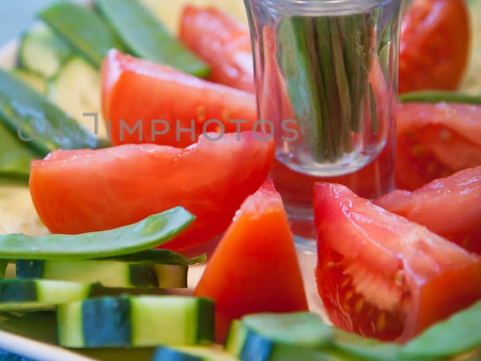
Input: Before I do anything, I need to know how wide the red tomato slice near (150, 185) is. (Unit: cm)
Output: roughly 2.9 cm
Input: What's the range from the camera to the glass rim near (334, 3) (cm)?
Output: roughly 41.1 cm
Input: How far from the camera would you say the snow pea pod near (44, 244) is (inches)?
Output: roughly 15.8 in
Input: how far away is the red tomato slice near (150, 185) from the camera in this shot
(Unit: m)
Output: roughly 0.427 m
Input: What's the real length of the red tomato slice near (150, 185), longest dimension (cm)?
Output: roughly 6.7 cm
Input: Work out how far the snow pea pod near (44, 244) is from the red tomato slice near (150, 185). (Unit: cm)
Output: roughly 4.0 cm
